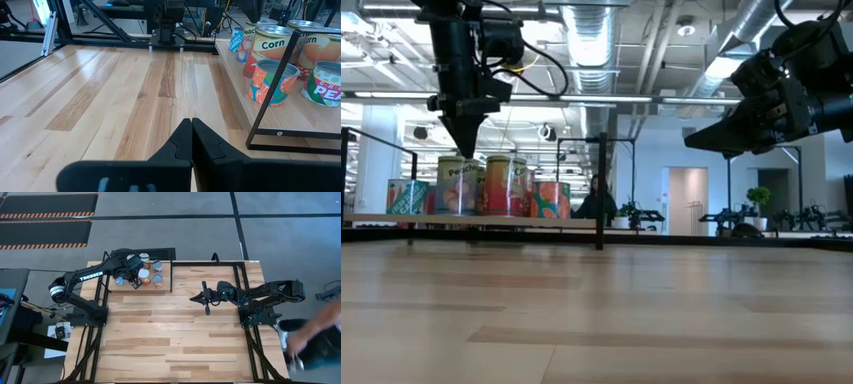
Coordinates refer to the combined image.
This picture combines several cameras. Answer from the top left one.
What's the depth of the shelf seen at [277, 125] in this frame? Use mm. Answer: Maybe 263 millimeters.
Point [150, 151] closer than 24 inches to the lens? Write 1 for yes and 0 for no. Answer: 1
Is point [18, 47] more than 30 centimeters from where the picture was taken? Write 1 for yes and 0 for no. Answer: 1
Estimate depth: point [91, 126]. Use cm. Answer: 30.7 centimeters.
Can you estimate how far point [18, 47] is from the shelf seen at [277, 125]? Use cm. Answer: That's roughly 79.5 centimeters.
